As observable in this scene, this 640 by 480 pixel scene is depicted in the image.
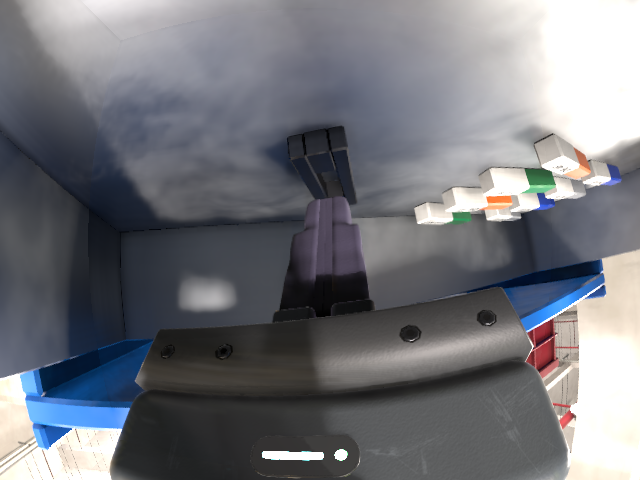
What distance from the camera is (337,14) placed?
0.073 meters

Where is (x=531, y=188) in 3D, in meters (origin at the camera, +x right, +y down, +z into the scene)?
(0.195, -0.047, 0.221)

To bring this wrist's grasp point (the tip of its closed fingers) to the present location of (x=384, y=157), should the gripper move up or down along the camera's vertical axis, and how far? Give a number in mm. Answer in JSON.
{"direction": "up", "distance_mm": 44}

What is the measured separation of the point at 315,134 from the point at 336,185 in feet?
0.246

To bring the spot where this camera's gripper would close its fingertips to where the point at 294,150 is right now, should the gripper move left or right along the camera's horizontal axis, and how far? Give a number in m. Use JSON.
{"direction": "left", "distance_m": 0.019}

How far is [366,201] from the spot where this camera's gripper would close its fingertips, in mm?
135

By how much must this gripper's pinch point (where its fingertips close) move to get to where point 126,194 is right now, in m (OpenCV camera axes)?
(-0.142, -0.022, 0.022)

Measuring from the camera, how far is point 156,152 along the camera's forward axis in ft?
0.442

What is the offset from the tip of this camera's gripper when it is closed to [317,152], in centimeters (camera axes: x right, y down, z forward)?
(-0.7, -3.3, -1.3)

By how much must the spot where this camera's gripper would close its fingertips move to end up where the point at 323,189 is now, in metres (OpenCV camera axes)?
(-0.004, -0.024, 0.042)

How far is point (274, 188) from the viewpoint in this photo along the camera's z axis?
216mm

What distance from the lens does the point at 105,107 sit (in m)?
0.090

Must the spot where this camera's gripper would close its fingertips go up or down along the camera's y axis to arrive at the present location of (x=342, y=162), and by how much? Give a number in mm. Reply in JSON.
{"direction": "up", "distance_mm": 32}

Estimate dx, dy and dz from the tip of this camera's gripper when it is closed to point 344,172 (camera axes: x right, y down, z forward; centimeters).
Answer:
(0.8, -3.0, 1.5)

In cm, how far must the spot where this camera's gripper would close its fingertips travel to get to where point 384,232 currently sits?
20.5

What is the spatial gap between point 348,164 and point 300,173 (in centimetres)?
2.7

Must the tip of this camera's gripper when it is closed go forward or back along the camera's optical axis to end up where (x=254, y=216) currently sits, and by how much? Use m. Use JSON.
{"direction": "forward", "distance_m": 0.126}

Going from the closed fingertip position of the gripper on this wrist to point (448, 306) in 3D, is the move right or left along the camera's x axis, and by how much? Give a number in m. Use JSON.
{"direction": "right", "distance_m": 0.023}

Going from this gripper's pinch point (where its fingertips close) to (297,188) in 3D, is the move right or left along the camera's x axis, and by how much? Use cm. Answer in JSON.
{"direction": "left", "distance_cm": 2.3}
